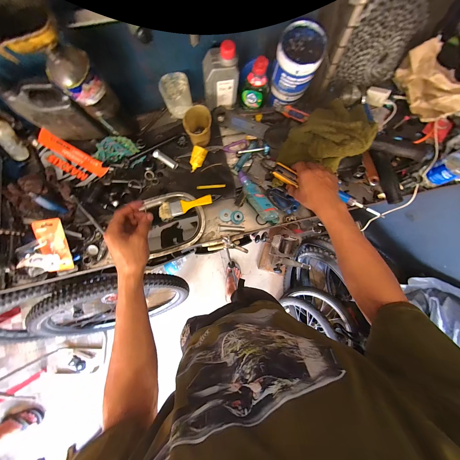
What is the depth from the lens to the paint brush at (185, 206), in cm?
53.0
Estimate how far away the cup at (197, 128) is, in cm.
52.7
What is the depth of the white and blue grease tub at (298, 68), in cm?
48.6
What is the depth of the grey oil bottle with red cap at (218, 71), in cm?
49.6
